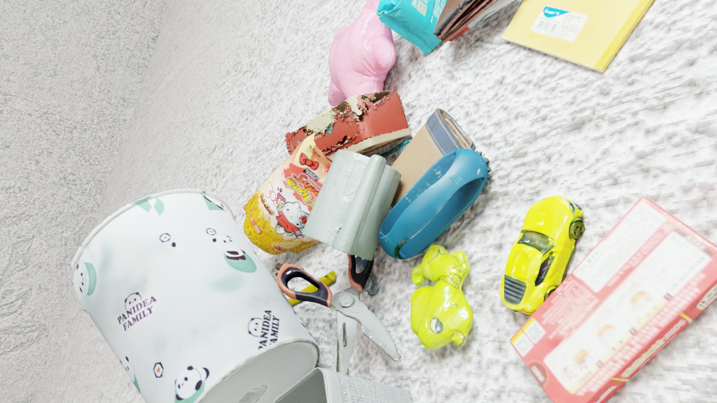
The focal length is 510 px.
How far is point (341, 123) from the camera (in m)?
0.634
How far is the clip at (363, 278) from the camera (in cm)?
61.2
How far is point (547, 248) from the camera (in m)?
0.413
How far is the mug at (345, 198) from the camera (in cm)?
55.4
